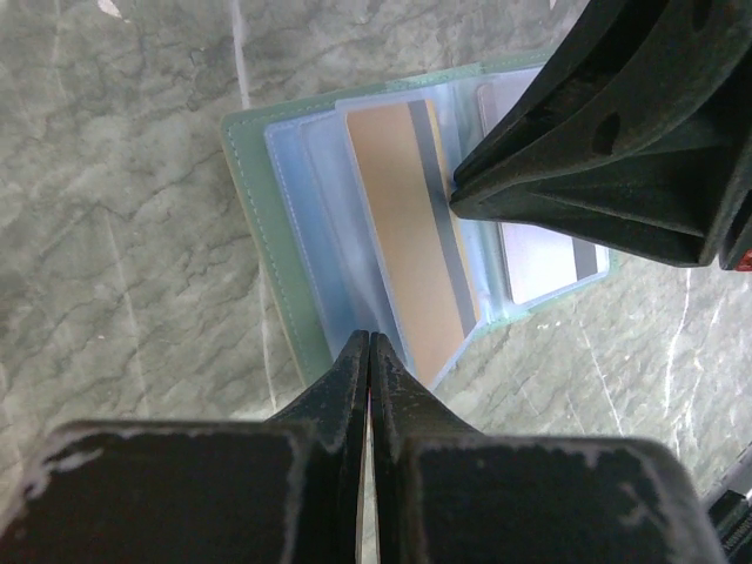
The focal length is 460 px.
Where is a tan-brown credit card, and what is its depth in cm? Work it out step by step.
Position in the image: (395, 140)
Edge pixels: (387, 106), (450, 357)
Span in pixels = sqrt((450 - 387)**2 + (357 - 106)**2) = 259 px
True span ~ 9.4 cm
Depth = focal length * true span / span in pixels = 460 * 9.4 / 259 = 16.7 cm
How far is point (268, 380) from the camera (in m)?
0.159
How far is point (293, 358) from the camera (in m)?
0.161
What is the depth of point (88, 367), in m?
0.135
